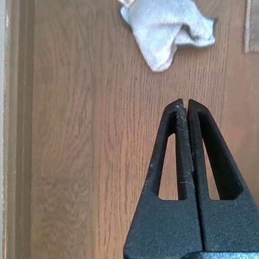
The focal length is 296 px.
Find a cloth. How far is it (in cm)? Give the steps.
Position in the image: (165, 26)
Endpoints: (133, 36), (194, 2)
Apparent size = √((194 - 133)² + (36 - 2)²) = 70 px
Actual size ≈ 12.0 cm
Depth = focal length · actual size / apparent size = 296 · 12.0 / 70 = 50.7 cm
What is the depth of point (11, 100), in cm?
50.2
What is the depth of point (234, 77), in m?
0.567
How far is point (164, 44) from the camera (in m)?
0.517
